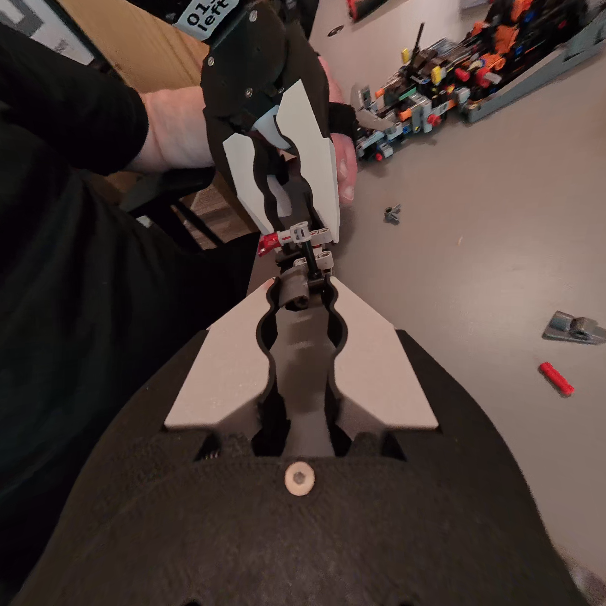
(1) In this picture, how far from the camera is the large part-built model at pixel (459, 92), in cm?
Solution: 22.5 cm
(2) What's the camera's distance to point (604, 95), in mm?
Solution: 187 mm
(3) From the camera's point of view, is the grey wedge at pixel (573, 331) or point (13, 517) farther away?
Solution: point (13, 517)
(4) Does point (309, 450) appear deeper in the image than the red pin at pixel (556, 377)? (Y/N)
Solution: Y
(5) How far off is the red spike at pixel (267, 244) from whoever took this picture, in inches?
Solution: 4.8 in
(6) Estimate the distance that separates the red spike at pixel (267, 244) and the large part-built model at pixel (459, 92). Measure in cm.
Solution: 24.4 cm
